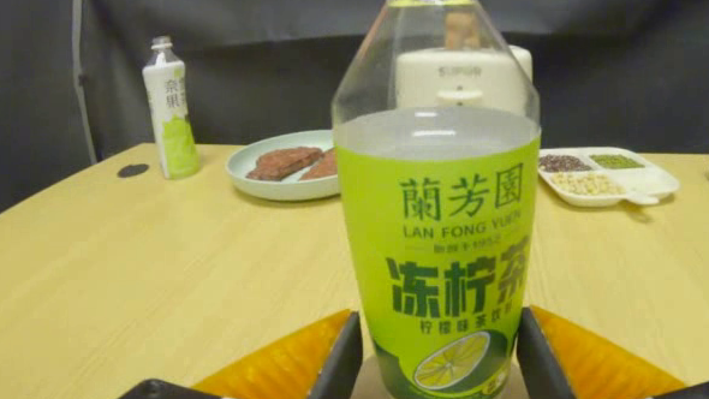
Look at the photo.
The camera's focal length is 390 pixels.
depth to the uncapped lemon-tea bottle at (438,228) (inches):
4
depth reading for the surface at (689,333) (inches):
6
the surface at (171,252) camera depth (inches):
12
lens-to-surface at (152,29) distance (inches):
26
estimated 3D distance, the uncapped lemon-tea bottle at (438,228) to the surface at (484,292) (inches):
1
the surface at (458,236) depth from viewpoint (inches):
4
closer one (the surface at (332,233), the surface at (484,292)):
surface at (484,292)
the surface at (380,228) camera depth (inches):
4
